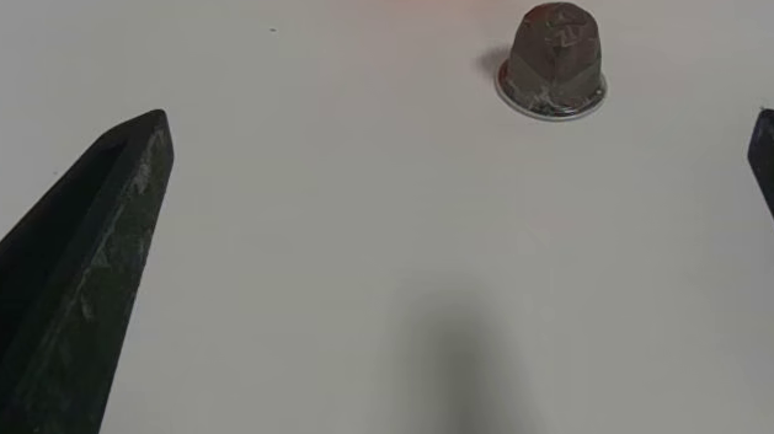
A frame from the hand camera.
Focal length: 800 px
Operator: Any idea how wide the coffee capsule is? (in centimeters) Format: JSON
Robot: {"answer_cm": 3.7}
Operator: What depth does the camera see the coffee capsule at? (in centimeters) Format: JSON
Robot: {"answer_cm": 27.5}
